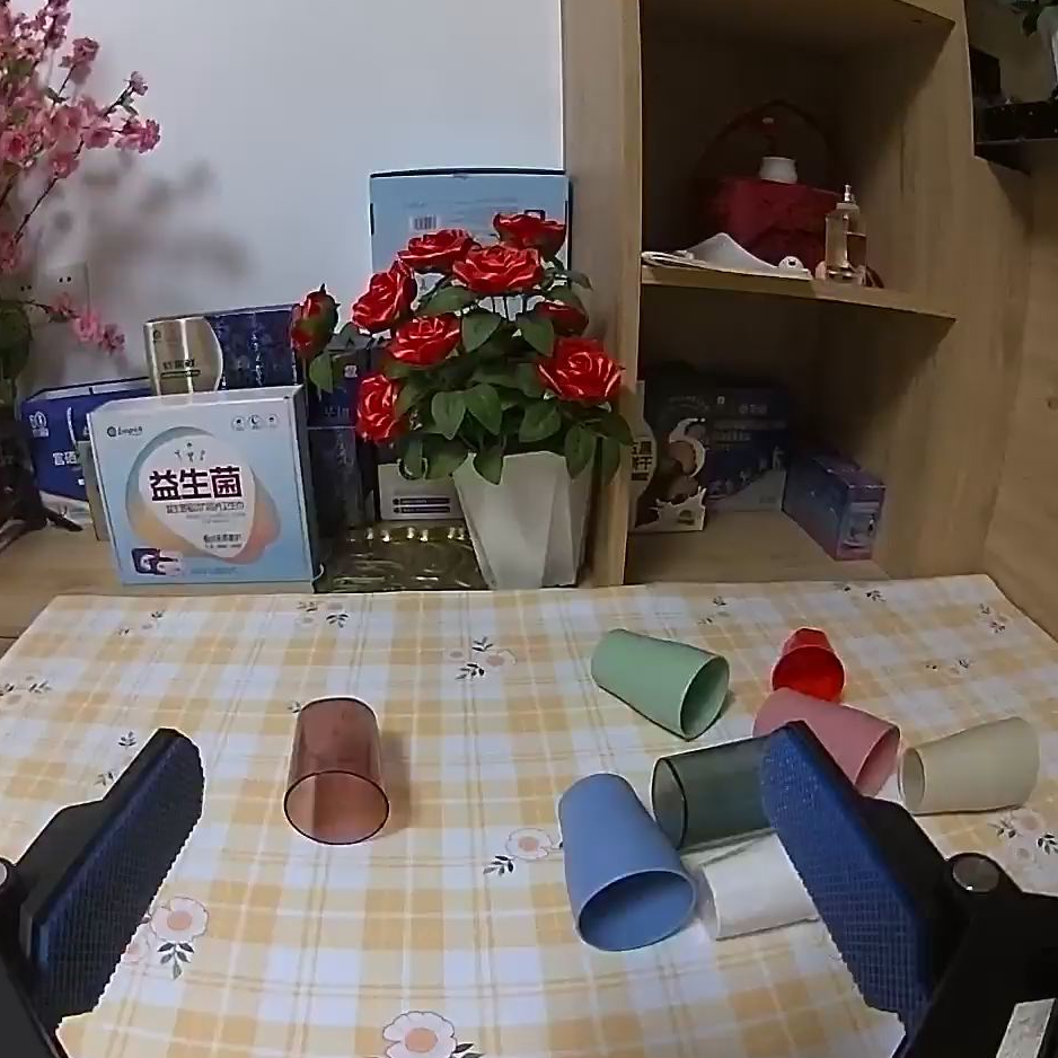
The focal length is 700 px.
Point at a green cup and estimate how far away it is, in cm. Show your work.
Pixel: (679, 685)
Endpoints: (645, 716), (672, 642)
Span in the image = √((672 - 645)² + (716 - 642)²) = 79 px
Physical span ≈ 6.3 cm
Distance from the camera = focal length × physical span / span in the image = 700 × 6.3 / 79 = 55.8 cm
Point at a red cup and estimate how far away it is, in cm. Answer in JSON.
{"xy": [810, 669], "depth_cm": 56.9}
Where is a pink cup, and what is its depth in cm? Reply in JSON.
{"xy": [866, 746], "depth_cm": 41.3}
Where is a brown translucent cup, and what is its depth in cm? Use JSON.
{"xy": [334, 802], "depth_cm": 41.9}
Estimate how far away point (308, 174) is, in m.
0.915
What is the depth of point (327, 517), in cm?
95.9
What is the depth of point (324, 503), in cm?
94.9
